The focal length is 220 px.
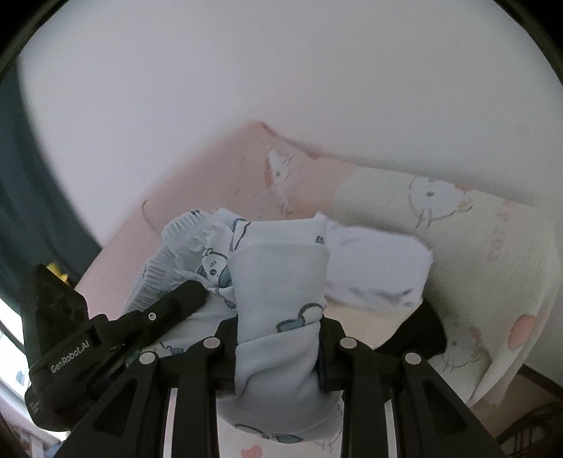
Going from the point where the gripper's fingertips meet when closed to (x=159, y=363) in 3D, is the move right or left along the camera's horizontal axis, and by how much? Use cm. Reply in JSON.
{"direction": "left", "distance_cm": 5.3}

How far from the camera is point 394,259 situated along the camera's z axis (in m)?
0.230

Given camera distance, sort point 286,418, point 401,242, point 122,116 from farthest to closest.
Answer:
point 122,116 > point 401,242 > point 286,418

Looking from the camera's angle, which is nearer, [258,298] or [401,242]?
[258,298]

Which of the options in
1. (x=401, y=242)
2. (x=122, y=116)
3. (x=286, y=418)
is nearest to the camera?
(x=286, y=418)

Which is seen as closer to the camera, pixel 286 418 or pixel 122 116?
pixel 286 418

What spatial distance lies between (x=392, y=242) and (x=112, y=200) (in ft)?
2.316

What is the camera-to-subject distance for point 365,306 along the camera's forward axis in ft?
0.837

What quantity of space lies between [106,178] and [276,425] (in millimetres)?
716

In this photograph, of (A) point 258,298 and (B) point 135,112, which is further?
(B) point 135,112

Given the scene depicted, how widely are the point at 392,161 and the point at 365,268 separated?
0.260 metres

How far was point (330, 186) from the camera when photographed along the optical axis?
445 mm

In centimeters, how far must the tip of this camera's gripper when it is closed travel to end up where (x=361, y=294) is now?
15.6

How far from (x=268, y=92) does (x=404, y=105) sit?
1.186 feet

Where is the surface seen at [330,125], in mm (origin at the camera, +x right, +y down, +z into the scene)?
(110, -257, 426)

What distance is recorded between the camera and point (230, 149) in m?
0.593

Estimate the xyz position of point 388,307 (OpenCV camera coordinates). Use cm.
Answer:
(13.5, 8.2, 24.0)

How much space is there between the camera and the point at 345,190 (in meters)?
0.412

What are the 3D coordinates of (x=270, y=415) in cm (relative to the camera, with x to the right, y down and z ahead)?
(-0.5, 7.6, 7.3)

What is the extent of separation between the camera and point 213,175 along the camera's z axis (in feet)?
1.899

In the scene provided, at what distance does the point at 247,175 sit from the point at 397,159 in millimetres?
414

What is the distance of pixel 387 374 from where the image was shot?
65 millimetres

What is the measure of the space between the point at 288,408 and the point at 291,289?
56mm

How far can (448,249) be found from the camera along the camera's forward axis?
21.9 cm

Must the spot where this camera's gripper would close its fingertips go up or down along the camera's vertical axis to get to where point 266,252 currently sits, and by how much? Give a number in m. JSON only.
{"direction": "up", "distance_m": 0.031}

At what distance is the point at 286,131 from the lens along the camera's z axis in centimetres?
55.2

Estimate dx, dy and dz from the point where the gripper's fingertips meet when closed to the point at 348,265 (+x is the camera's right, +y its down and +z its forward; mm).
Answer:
(79, -8, 122)
